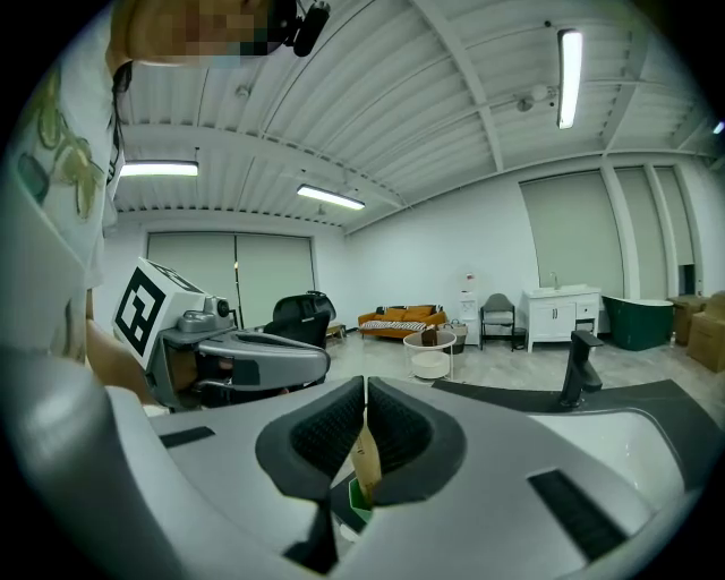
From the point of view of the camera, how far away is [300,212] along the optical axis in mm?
3762

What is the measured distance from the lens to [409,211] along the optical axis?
3701 mm

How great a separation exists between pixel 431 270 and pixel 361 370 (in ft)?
8.035

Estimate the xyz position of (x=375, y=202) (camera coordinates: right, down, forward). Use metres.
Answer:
(0.270, -2.108, 3.737)

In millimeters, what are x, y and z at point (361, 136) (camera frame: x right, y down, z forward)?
(-28, -2090, 1832)

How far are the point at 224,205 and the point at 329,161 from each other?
7.852 ft

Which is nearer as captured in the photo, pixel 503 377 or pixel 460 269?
pixel 503 377

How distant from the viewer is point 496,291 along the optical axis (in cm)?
263.5

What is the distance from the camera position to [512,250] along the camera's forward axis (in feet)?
7.806

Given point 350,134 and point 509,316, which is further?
point 509,316

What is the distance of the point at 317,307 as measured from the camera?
125.3cm

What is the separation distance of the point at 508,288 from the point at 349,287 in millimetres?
3868

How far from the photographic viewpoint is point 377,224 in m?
4.338

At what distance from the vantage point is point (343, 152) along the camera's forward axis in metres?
2.104

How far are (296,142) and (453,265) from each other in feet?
11.088

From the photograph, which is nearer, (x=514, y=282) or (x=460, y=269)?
(x=514, y=282)

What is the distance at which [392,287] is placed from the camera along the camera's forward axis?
4.212m
